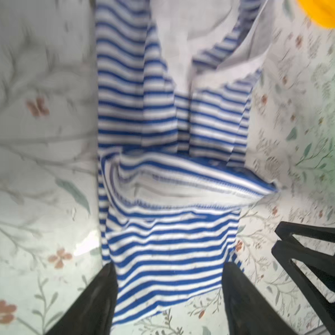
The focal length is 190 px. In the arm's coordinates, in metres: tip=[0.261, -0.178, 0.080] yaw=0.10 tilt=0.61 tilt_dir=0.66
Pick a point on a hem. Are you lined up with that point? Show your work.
Hem: at (166, 261)
Spot straight below the gripper: (128, 221)
Error right in the picture ≈ 0.037 m
Error up in the picture ≈ -0.048 m
Picture right, in the arm's axes = (cos(yaw), sin(yaw)) = (cos(0.10), sin(0.10)) = (0.995, 0.100)
Picture up, in the arm's axes = (-sin(yaw), cos(yaw)) = (-0.100, 0.995)
Move = error right × picture right + error up × picture up = 0.037 × (0.995, 0.100) + (-0.048) × (-0.100, 0.995) = (0.042, -0.044) m
New position = tip + move = (0.261, -0.178) + (0.042, -0.044) = (0.303, -0.222) m
Length of the move = √(0.042² + (-0.044)²) = 0.061 m
Lined up (within 0.02 m)? 0.061 ≥ 0.02, so no
